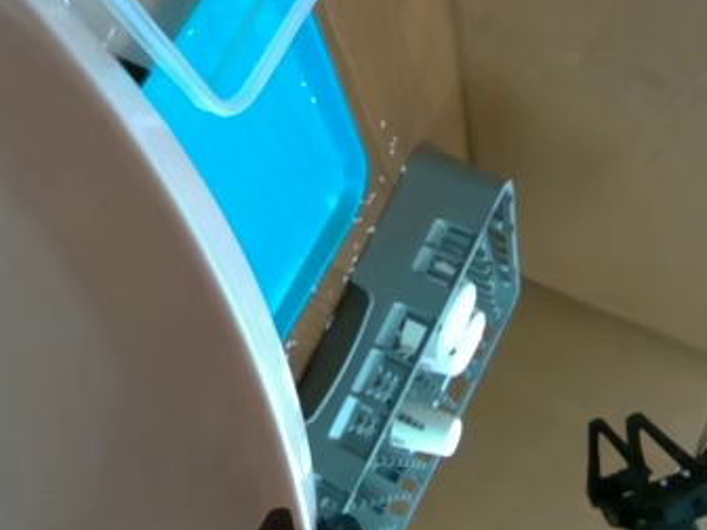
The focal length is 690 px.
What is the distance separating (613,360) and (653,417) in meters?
0.11

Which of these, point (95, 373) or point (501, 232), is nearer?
point (95, 373)

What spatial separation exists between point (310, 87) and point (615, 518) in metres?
0.49

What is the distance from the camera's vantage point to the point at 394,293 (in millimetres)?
702

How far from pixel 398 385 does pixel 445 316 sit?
84mm

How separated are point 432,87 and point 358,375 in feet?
0.98

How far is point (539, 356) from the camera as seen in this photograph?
1225mm

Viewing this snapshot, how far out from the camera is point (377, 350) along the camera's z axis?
0.69 meters

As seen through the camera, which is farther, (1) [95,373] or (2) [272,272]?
(2) [272,272]

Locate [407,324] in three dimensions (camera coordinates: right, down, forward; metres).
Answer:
(0.053, 0.061, 0.694)

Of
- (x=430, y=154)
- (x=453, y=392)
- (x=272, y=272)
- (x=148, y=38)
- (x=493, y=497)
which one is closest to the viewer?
(x=148, y=38)

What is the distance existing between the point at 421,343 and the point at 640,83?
1.019ft

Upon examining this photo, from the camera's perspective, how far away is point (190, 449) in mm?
98

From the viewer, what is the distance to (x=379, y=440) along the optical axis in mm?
665

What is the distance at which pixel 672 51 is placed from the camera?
1.909ft

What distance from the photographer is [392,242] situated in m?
0.71

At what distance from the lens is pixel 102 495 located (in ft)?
0.36

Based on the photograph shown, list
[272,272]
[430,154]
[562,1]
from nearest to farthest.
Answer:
[272,272] → [562,1] → [430,154]

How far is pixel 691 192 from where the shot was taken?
0.76 m

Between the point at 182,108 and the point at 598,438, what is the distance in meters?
0.58

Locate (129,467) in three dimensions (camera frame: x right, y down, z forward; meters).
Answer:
(-0.036, 0.032, 0.105)

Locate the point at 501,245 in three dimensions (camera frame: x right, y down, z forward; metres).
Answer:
(0.190, -0.025, 0.901)

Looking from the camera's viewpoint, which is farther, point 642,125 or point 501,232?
point 501,232
